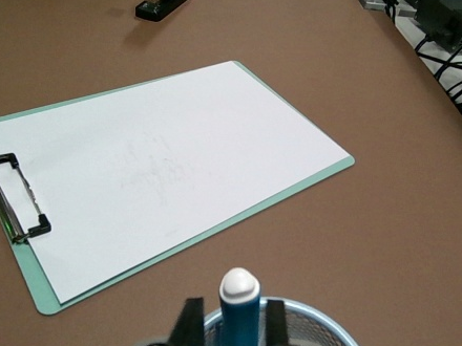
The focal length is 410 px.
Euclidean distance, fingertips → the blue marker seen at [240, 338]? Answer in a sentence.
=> The distance separating the blue marker seen at [240, 338] from the fingertips is 1.1cm.
